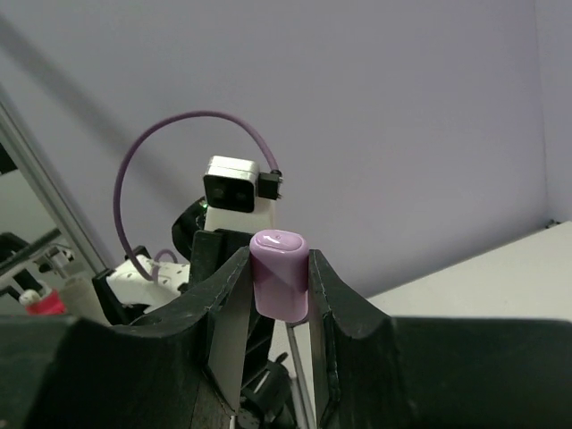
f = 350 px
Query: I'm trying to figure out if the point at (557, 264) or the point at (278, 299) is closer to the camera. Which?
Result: the point at (278, 299)
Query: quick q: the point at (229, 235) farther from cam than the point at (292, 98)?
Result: no
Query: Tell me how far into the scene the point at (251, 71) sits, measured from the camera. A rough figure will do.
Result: 641 millimetres
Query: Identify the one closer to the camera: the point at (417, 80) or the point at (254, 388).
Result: the point at (254, 388)
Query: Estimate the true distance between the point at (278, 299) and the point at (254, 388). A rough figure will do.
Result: 421 millimetres
